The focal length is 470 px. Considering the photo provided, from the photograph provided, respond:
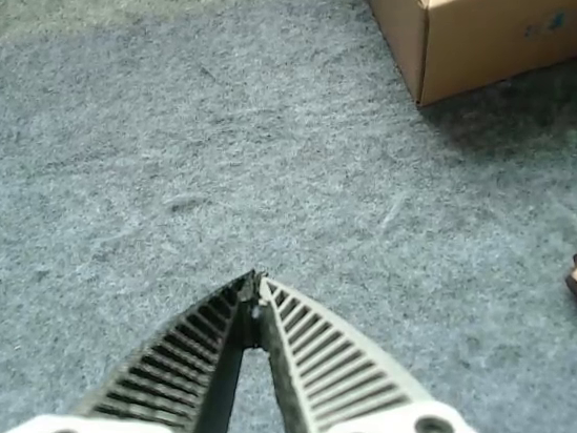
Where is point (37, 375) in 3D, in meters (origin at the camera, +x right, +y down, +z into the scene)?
(-0.096, 0.061, 0.182)

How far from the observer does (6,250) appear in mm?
208

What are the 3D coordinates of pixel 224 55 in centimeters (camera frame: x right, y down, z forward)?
(-3.0, -7.6, 22.3)

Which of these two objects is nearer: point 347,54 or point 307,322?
point 307,322

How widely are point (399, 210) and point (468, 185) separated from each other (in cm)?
2.6

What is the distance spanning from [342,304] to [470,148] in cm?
7.5

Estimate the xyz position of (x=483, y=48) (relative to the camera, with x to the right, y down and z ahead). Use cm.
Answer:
(6.7, -5.8, 16.4)

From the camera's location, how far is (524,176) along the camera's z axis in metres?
0.169

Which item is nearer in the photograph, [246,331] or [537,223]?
[246,331]

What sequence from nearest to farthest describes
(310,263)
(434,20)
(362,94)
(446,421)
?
(446,421)
(434,20)
(310,263)
(362,94)

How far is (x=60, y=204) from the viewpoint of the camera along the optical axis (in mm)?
211

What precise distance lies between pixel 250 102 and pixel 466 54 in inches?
3.54

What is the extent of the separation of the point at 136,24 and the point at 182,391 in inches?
8.44

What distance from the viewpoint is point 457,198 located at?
0.562 feet

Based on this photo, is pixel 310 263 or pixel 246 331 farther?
pixel 310 263

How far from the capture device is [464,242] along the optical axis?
16.5cm

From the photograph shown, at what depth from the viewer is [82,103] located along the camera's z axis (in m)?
0.232

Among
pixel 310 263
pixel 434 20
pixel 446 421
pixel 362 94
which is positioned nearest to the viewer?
pixel 446 421

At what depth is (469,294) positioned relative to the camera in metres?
0.158

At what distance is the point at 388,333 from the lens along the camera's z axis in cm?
15.9

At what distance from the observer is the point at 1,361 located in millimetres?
188

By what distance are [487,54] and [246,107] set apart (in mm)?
98

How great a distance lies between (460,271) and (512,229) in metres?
0.023
